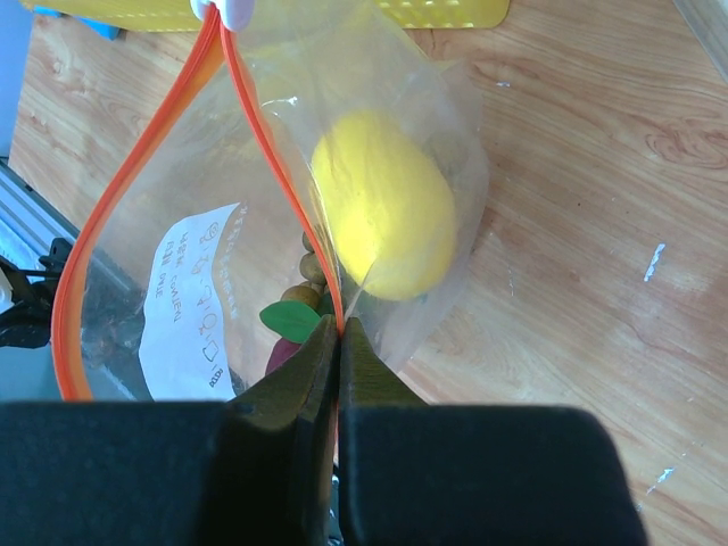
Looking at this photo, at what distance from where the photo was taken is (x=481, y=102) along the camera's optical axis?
1.044 feet

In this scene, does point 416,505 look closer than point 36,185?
Yes

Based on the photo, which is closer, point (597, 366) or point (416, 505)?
point (416, 505)

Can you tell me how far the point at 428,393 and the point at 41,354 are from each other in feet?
1.921

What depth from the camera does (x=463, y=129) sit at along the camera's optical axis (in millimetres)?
323

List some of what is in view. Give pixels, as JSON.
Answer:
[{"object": "zipper", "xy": [272, 151]}, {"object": "white label", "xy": [193, 302]}, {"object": "yellow fruit", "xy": [381, 205]}]

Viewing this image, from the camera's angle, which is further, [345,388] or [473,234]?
[473,234]

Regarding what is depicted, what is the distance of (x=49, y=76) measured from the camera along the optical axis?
21.54 inches

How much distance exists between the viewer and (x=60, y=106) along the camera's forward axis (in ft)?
1.782

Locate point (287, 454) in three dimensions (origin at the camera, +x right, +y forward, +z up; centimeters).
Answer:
(-0.8, 4.7, -1.9)

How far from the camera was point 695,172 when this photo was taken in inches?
10.48

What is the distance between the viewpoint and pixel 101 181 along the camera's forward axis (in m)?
0.525

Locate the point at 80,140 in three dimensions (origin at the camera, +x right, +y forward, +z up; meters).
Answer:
(-0.343, 0.535, 0.158)

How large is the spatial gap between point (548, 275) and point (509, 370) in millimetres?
77

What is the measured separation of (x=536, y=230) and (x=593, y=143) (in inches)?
2.61

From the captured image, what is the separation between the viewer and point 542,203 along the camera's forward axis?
1.009 ft

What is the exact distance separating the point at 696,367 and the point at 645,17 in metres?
0.220

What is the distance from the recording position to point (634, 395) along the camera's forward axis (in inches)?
11.63
